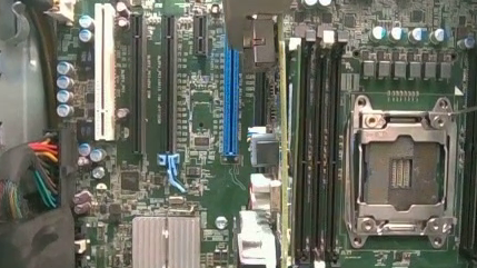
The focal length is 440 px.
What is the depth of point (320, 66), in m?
0.288
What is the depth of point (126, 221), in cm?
29.5
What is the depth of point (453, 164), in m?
0.296
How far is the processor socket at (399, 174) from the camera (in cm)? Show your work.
Real size ≈ 8.4 cm
Opposite edges: (399, 235), (400, 111)
Apparent size = √((400 − 399)² + (235 − 111)²) = 124 px
Distance from the camera = focal length × real size ÷ apparent size = 440 × 8.4 ÷ 124 = 29.8 cm
